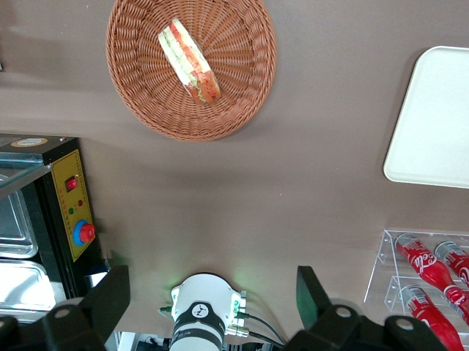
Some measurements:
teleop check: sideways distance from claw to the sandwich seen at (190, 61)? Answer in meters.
Just about 0.059m left.
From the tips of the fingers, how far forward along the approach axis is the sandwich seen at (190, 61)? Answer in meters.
0.315m.
